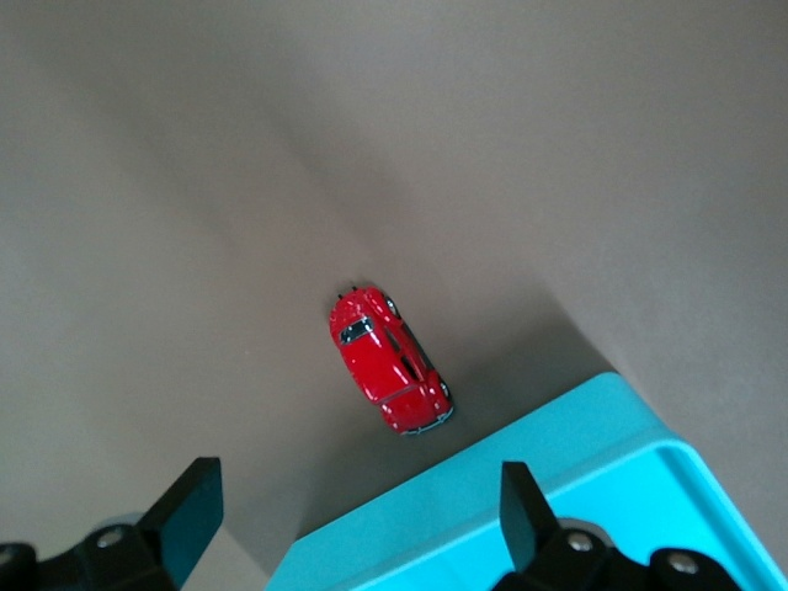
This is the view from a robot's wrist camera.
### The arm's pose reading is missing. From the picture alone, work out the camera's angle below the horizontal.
72°

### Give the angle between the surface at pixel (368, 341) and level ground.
5°

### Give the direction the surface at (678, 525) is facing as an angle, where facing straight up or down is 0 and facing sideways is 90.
2°

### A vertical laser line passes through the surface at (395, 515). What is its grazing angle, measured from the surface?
3°

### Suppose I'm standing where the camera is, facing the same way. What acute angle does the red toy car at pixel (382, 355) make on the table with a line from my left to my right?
57°

